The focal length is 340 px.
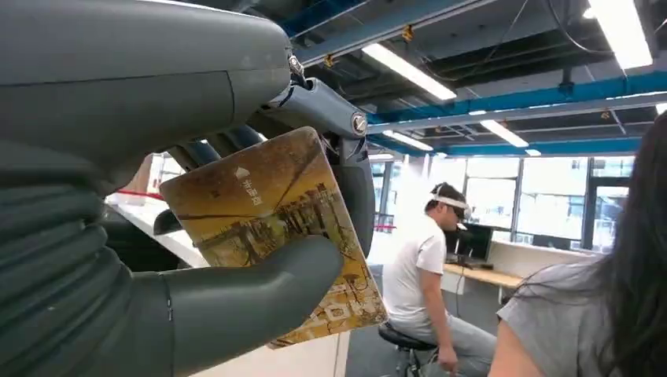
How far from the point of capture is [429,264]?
1.600 meters

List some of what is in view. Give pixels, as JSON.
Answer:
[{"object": "card", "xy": [276, 236]}]
